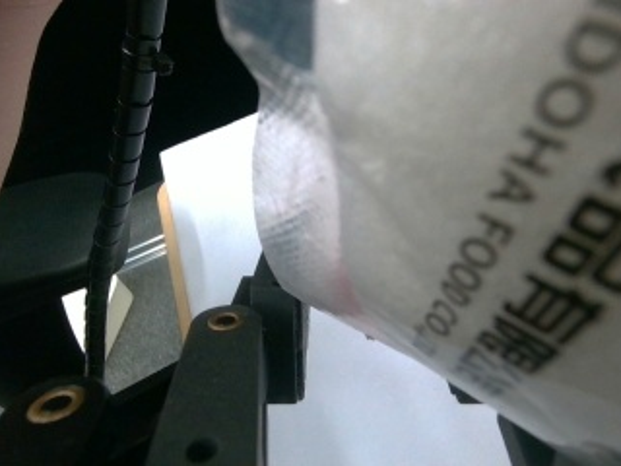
Question: What distance separates pixel column 191, row 412 from pixel column 204, row 377, in inches? Number only.
Answer: 0.3

Question: Which is the far one, pixel column 80, row 226 or pixel column 146, row 245?
Answer: pixel column 146, row 245

Question: What's the as-the-crow-flies distance from pixel column 154, row 298 to pixel column 80, row 226, in inches? Number only.
Answer: 39.6

Question: Distance of pixel column 35, row 241 from the lens, in inches? Number only.
Answer: 8.9

Question: Is pixel column 352, row 443 at less than 10 inches from the camera?
Answer: Yes.

Question: From this vantage point, how far off is pixel column 154, row 298, in inches? Number only.
Answer: 46.3

Question: How far from the camera would you say pixel column 191, row 412 is, in inches? Number only.
Answer: 2.3

Question: does pixel column 204, row 377 exceed 1 inch in distance from the camera
Answer: Yes.

